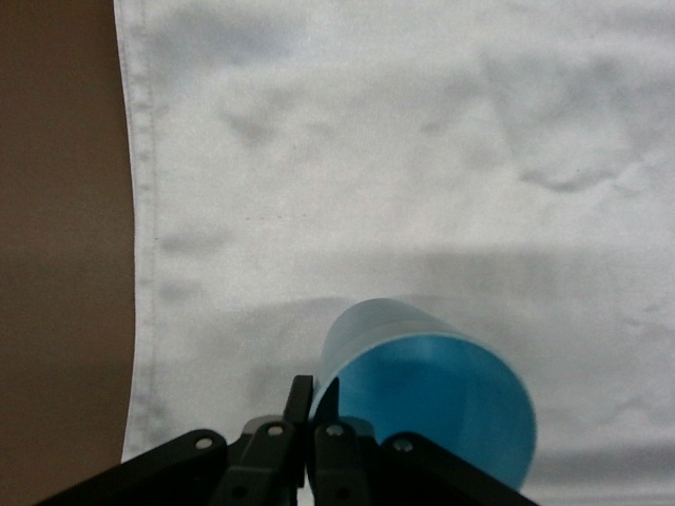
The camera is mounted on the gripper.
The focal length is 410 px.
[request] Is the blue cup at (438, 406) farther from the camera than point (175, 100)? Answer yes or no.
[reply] no
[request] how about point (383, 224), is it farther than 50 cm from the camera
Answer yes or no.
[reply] no
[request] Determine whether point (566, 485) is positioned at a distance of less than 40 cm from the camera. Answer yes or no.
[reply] yes
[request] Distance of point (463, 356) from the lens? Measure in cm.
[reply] The camera is 18.4 cm from point (463, 356).
